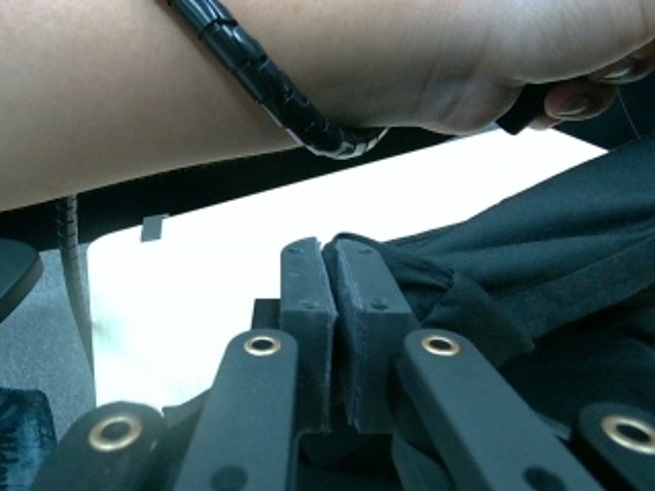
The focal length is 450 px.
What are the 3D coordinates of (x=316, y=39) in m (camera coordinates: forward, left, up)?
(0.139, 0.004, 0.064)

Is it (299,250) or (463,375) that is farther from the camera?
(299,250)

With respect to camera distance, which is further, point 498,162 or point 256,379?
point 498,162

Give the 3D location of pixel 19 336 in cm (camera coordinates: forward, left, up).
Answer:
(110.9, 82.2, -24.3)

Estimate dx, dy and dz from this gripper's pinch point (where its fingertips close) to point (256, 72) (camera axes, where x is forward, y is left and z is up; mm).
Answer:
(21, 20, 59)

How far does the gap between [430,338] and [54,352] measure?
1.249 metres

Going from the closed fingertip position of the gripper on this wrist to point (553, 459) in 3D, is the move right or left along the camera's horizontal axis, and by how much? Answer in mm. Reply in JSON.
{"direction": "right", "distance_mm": 27}

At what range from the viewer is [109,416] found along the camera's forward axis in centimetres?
5.7

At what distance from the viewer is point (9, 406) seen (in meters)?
0.316

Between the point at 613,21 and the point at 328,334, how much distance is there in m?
0.131

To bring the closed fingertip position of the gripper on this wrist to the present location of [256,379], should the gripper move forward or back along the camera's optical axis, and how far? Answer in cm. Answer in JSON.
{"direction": "back", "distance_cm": 4.9}

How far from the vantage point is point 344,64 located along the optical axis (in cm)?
14.4

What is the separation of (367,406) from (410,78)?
113 millimetres

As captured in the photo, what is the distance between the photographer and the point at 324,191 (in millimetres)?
501

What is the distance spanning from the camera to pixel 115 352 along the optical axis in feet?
1.035

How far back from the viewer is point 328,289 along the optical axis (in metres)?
0.092

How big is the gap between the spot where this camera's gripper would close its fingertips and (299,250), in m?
0.013

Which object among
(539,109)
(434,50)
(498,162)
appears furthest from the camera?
(498,162)

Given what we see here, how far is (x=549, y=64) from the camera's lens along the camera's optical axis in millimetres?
147

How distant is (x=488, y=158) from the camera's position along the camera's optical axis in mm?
555

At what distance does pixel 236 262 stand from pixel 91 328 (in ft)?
0.434

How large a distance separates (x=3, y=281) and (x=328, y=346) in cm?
32.3

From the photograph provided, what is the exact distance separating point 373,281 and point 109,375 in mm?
276

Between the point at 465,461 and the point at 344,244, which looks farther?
the point at 344,244

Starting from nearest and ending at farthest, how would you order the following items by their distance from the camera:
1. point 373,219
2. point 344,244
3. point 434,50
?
point 344,244 → point 434,50 → point 373,219

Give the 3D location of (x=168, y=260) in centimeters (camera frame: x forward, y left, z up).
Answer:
(40.3, 14.8, -1.4)

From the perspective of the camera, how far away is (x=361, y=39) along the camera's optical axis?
0.462ft
